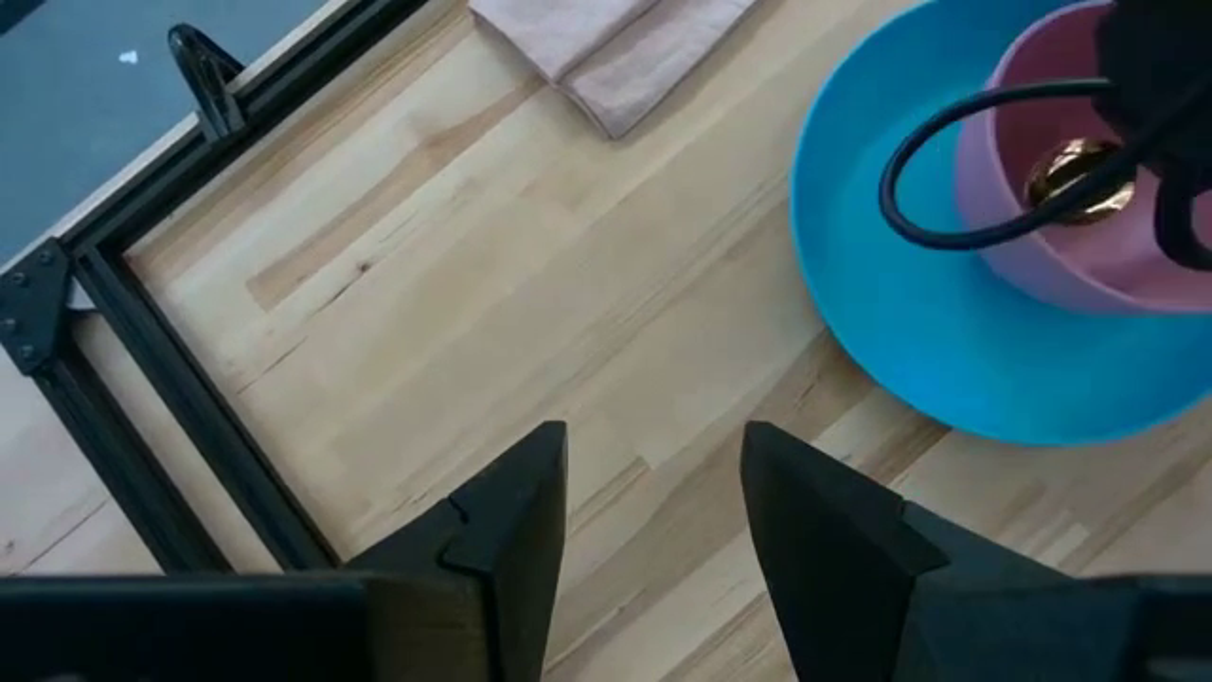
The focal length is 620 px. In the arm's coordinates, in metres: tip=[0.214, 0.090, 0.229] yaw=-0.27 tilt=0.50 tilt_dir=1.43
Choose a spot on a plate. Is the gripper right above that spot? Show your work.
Plate: pixel (1036, 376)
Where the gripper would land: (660, 442)
Error right in the picture ≈ 0.208 m
Error up in the picture ≈ 0.036 m
Picture right, in the arm's axes = (cos(yaw), sin(yaw)) = (cos(-0.27), sin(-0.27)) = (0.964, -0.267)
Picture up, in the arm's axes = (-sin(yaw), cos(yaw)) = (0.267, 0.964)
Move = error right × picture right + error up × picture up = 0.208 × (0.964, -0.267) + 0.036 × (0.267, 0.964) = (0.210, -0.021) m
Goal = tip + move = (0.214, 0.090) + (0.210, -0.021) = (0.424, 0.069) m
Length of the move = √(0.210² + (-0.021)²) = 0.211 m
Lined up (within 0.02 m)? 0.211 ≥ 0.02, so no
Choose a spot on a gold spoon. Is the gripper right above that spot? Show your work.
Gold spoon: pixel (1084, 152)
Where the gripper would land: (660, 442)
Error right in the picture ≈ 0.220 m
Error up in the picture ≈ 0.147 m
Picture right, in the arm's axes = (cos(yaw), sin(yaw)) = (cos(-0.27), sin(-0.27)) = (0.964, -0.267)
Picture up, in the arm's axes = (-sin(yaw), cos(yaw)) = (0.267, 0.964)
Move = error right × picture right + error up × picture up = 0.220 × (0.964, -0.267) + 0.147 × (0.267, 0.964) = (0.251, 0.083) m
Goal = tip + move = (0.214, 0.090) + (0.251, 0.083) = (0.465, 0.173) m
Length of the move = √(0.251² + 0.083²) = 0.264 m
Lined up (within 0.02 m)? 0.264 ≥ 0.02, so no
